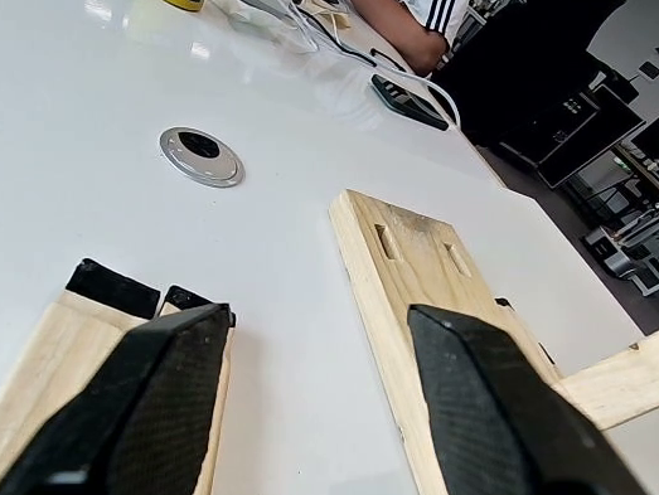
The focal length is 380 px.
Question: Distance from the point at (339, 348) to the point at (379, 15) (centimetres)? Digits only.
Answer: 95.6

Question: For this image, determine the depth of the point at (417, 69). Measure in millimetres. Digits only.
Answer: 982

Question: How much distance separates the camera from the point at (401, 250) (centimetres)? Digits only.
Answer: 28.5

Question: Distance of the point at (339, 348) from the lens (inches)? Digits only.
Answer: 8.8

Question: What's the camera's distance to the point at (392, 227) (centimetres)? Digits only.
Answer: 29.9

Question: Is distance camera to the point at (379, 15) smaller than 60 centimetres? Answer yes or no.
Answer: no

